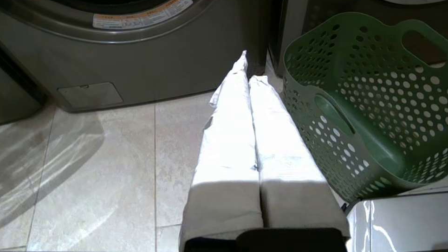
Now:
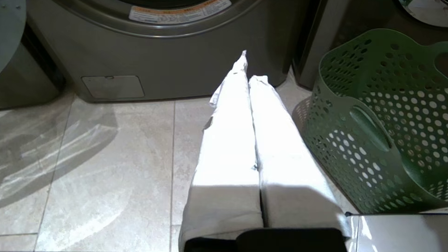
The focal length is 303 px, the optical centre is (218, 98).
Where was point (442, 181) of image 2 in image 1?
[422, 160]
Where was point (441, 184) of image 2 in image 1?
[421, 164]
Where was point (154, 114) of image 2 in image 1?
[135, 118]
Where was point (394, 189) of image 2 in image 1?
[366, 174]
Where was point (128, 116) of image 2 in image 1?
[109, 123]
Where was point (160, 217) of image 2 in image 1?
[144, 220]
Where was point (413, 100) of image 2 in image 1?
[388, 82]
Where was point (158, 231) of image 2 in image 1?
[143, 234]
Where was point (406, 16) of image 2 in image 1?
out of view
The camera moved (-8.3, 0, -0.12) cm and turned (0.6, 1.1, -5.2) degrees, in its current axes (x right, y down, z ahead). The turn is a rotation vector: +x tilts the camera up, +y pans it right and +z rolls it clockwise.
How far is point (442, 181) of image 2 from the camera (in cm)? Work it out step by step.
In image 1: (422, 160)
Lens distortion: small
Without the rotation = (422, 160) rotated by (-0.6, -1.1, 5.2) degrees = (408, 180)
Parallax in x = 408 - 442 = -34 px
Pixels from centre = 408 - 218 = 190 px
Depth = (focal length × move right - pixels from centre × move ahead) / parallax = (303 × (-8.3) - 190 × (-0.12)) / (-34) = (-2514.9 - (-22.8)) / (-34) = -2492.1 / (-34) = 73.3 cm
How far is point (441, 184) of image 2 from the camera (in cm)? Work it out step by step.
In image 1: (421, 164)
Lens distortion: small
Without the rotation = (421, 164) rotated by (-0.6, -1.1, 5.2) degrees = (406, 184)
Parallax in x = 406 - 441 = -35 px
Pixels from centre = 406 - 218 = 188 px
Depth = (focal length × move right - pixels from centre × move ahead) / parallax = (303 × (-8.3) - 188 × (-0.12)) / (-35) = (-2514.9 - (-22.56)) / (-35) = -2492.34 / (-35) = 71.2 cm
